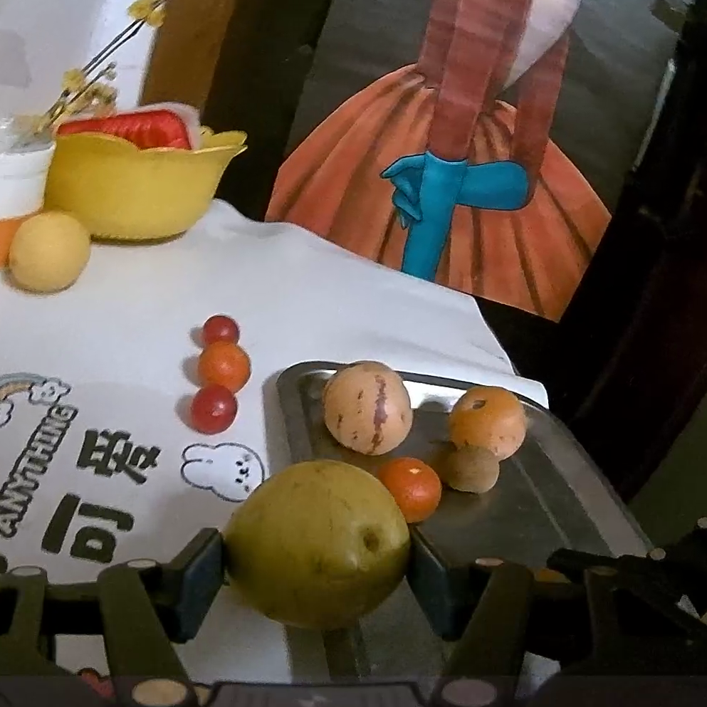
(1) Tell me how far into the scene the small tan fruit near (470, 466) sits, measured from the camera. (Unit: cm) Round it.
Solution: Depth: 27 cm.
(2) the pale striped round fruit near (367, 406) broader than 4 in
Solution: No.
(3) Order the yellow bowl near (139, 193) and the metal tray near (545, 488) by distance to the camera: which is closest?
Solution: The metal tray sits closer.
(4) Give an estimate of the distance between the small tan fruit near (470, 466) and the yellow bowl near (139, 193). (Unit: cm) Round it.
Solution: Somewhere around 32 cm.
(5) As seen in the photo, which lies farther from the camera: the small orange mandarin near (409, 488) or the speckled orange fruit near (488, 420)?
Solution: The speckled orange fruit.
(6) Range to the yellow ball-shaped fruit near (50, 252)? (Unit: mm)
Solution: I'd say 306 mm.
